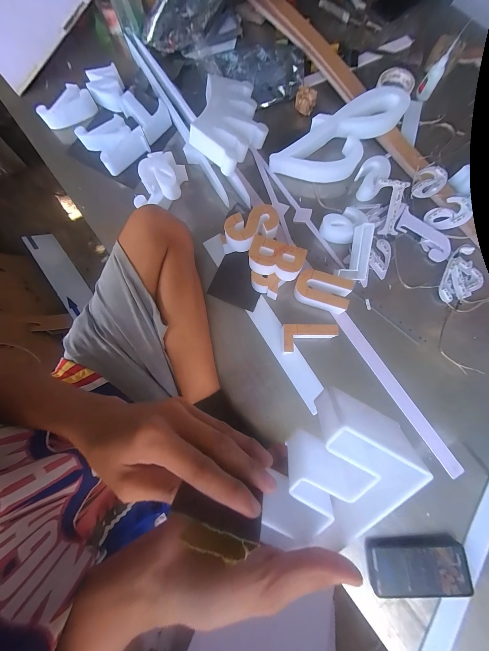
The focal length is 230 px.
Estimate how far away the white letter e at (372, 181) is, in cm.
54.8
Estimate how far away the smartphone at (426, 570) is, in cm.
40.9
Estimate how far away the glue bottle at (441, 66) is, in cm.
57.0
